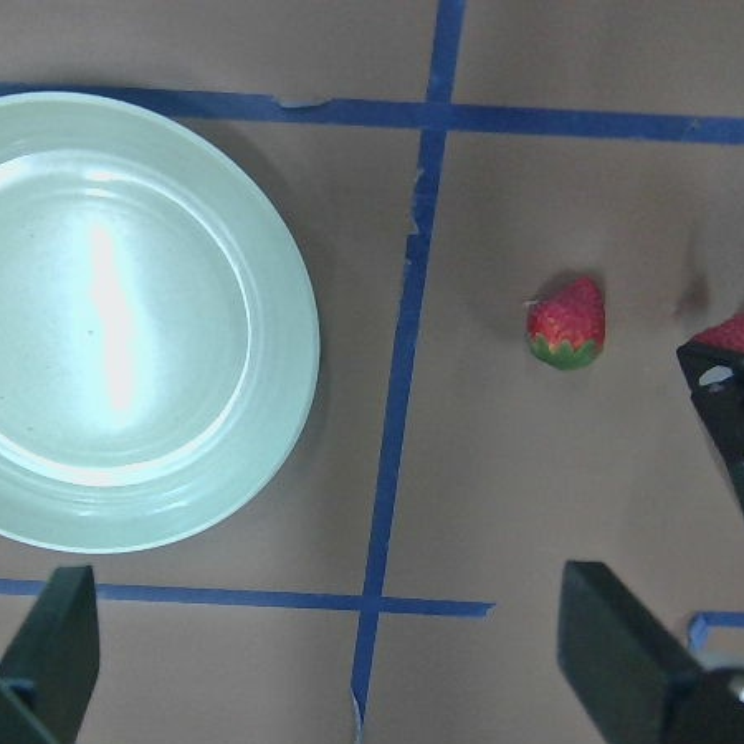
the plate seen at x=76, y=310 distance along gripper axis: 18 cm
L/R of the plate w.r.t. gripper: left
